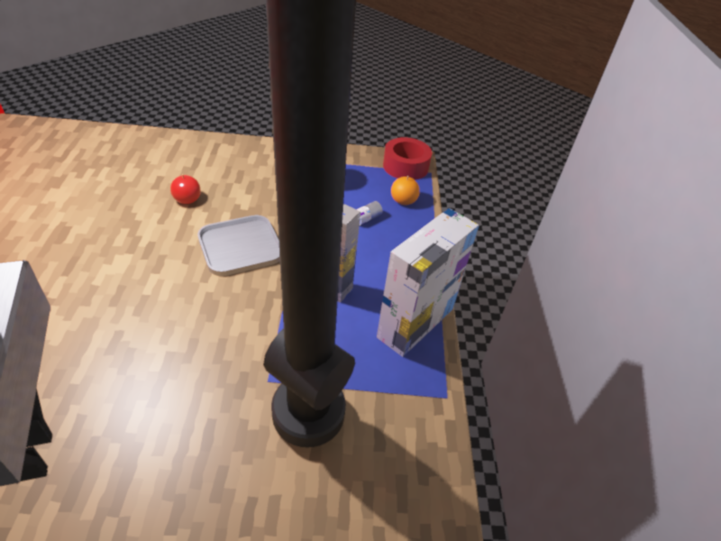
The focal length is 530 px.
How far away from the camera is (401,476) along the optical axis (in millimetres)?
751

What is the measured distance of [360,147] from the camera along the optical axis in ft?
4.44

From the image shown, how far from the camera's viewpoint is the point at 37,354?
13.25 inches

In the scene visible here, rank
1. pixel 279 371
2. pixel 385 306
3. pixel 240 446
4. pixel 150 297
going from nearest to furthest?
pixel 279 371, pixel 240 446, pixel 385 306, pixel 150 297

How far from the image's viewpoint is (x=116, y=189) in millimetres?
1153

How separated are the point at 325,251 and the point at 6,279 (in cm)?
27.1

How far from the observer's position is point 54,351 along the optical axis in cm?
85.1

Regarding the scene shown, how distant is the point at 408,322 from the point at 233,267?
0.38m

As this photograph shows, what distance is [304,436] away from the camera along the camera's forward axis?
74.6 cm

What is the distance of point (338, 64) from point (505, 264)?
218.1cm

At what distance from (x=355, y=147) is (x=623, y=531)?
1021 millimetres

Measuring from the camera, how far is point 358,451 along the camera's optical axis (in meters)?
0.77

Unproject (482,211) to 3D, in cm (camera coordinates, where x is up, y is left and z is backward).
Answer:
(30.6, -63.4, -272.8)

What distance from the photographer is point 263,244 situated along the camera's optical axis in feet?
3.49

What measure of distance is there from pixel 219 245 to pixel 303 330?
0.51 meters

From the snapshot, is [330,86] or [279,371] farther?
[279,371]

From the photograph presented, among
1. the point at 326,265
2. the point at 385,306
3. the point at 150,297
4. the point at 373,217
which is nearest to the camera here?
the point at 326,265

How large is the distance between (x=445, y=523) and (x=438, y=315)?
34.3 centimetres

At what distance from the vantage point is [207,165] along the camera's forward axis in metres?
1.24

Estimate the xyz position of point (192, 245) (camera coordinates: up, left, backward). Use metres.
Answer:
(0.049, 0.335, -1.049)

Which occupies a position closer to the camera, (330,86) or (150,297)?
(330,86)

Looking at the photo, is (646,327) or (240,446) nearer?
(240,446)

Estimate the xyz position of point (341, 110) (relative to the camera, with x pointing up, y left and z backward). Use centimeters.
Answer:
(12.8, 1.6, -42.2)
